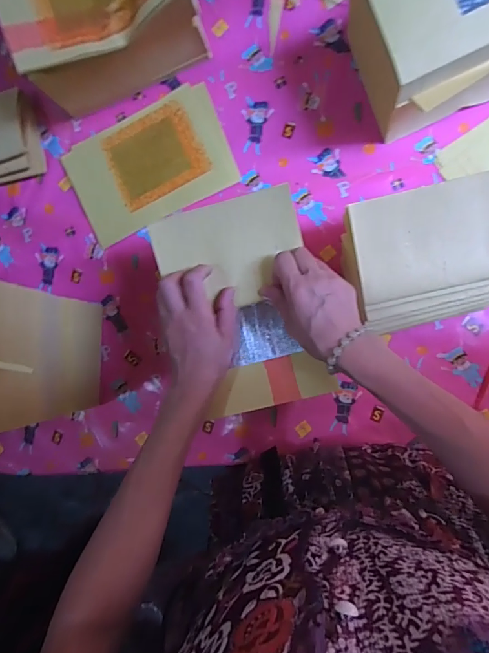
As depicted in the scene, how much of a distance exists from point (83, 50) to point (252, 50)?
246 mm

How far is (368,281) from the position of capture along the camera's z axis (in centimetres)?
45.4

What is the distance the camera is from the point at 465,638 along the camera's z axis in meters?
0.198

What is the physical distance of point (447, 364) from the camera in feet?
1.855

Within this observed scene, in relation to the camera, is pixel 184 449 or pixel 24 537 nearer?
pixel 184 449

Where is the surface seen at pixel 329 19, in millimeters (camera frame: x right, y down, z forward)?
(122, -437, 571)

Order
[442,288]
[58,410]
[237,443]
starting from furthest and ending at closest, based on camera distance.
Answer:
[237,443]
[58,410]
[442,288]

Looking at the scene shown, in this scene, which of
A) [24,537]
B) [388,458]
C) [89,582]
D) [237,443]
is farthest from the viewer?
[24,537]

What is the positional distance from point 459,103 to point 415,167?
9.4 centimetres

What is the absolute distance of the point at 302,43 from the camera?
0.580m

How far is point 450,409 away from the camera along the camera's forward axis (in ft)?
1.156

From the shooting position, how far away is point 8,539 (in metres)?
1.465

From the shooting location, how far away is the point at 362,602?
0.240m

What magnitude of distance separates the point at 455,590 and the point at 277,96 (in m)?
0.609

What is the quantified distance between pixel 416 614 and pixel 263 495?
0.901 feet

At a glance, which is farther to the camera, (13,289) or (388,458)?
(388,458)

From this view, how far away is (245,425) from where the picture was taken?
620 millimetres

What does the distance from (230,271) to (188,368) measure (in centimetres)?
11.9

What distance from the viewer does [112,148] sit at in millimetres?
623

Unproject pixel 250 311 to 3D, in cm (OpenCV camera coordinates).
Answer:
(0.7, -1.8, 46.6)

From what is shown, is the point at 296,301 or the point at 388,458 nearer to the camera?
the point at 296,301

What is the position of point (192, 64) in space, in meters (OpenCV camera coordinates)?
(-0.078, -0.392, 0.606)

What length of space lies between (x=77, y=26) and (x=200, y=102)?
187 mm
